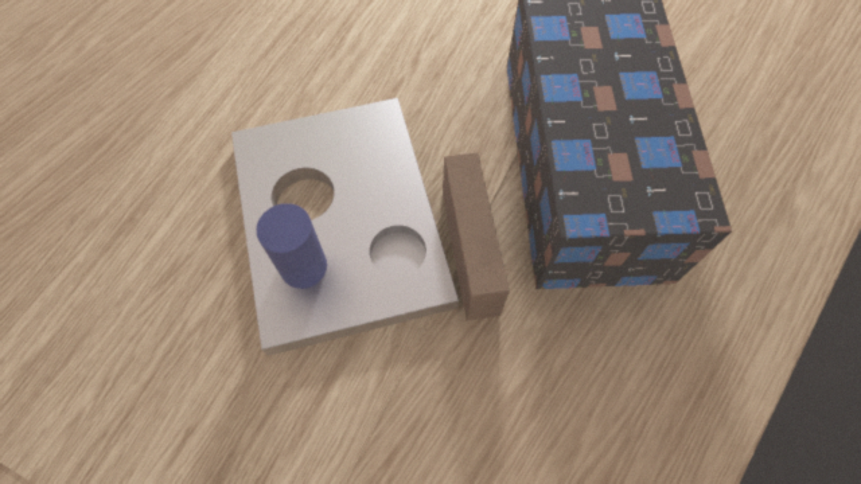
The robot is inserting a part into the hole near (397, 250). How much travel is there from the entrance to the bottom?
13 millimetres

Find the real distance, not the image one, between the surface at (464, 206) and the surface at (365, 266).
94 millimetres

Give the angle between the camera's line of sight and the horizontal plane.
65°

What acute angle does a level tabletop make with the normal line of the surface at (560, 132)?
90°

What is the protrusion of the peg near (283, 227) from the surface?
69 millimetres

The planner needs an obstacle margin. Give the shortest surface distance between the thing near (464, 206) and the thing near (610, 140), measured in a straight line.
34 millimetres

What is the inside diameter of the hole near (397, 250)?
47 millimetres

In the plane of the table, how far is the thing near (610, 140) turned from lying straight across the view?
87°

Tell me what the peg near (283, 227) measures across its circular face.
38 millimetres

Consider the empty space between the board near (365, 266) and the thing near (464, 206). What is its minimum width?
5 millimetres

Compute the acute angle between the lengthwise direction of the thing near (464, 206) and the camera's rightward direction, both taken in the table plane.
81°

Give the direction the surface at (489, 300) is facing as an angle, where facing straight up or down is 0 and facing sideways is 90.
89°

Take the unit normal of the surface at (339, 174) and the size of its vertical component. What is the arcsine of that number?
89°

